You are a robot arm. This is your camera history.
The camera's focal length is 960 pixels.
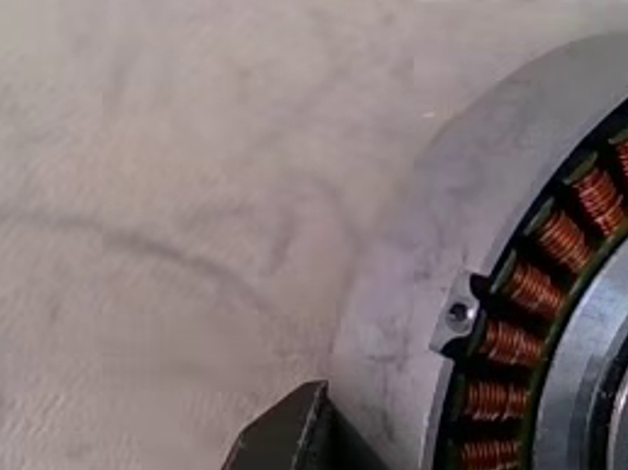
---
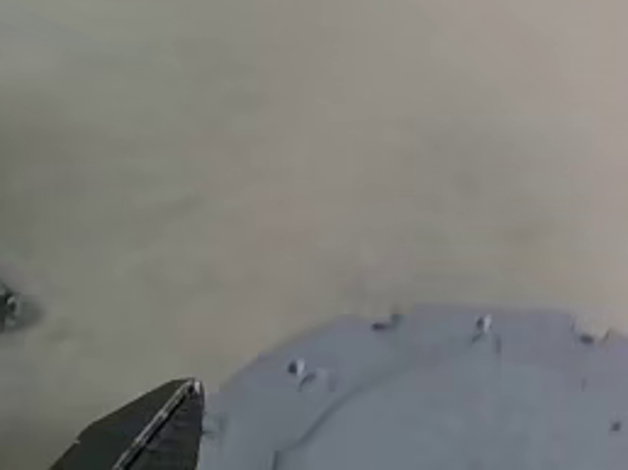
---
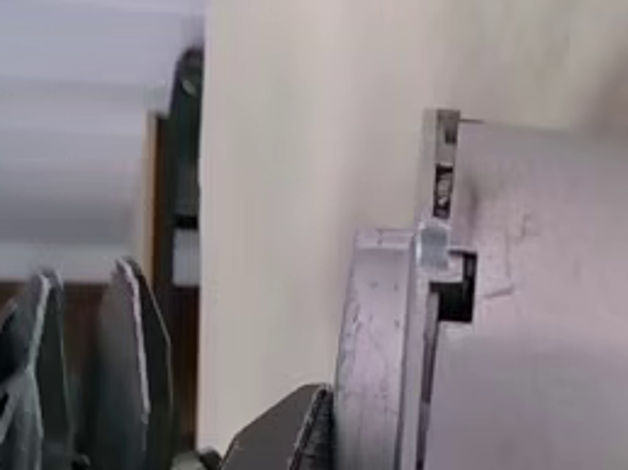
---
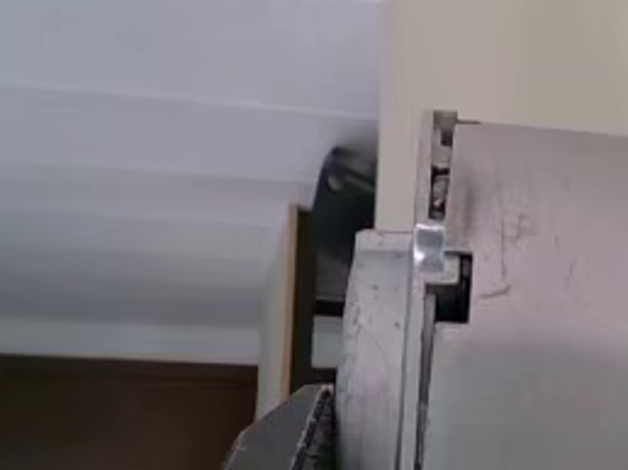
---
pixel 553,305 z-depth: 8.3 cm
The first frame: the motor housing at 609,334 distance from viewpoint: 10.2 cm
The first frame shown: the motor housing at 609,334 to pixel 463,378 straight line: 2.0 cm
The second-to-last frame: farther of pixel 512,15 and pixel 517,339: pixel 512,15
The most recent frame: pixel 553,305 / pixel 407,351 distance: 1.4 cm
